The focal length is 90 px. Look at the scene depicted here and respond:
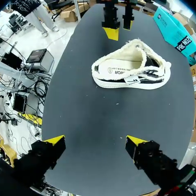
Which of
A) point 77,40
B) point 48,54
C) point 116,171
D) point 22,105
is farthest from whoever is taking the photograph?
point 48,54

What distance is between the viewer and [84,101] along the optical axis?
0.236m

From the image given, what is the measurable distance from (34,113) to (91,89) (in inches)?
38.19

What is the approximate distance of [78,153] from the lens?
0.212 metres

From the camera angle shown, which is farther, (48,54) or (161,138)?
(48,54)

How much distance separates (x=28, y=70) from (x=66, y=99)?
100.0cm

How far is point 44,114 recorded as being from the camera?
0.752 feet

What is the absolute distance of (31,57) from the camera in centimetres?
71.2

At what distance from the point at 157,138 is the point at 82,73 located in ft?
1.090

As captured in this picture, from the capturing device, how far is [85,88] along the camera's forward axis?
0.241 m

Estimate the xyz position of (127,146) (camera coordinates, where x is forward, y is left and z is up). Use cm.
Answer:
(9.1, -3.8, -6.1)

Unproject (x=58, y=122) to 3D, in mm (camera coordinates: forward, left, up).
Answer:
(226, 115, -69)

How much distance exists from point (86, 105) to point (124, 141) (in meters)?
0.154

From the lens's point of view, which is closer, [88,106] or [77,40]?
[88,106]

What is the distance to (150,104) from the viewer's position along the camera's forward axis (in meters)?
0.234

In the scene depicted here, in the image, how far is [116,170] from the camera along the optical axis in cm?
20.1

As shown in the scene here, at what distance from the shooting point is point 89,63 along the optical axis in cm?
25.4

